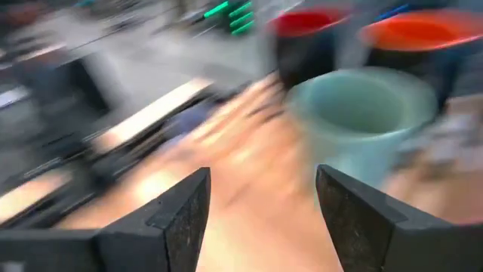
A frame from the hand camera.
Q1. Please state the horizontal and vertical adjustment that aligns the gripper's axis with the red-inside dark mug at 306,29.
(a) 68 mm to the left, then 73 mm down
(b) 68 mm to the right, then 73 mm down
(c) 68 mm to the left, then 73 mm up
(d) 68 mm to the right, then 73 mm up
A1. (d) 68 mm to the right, then 73 mm up

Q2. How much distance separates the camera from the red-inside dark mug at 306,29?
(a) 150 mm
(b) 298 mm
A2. (b) 298 mm

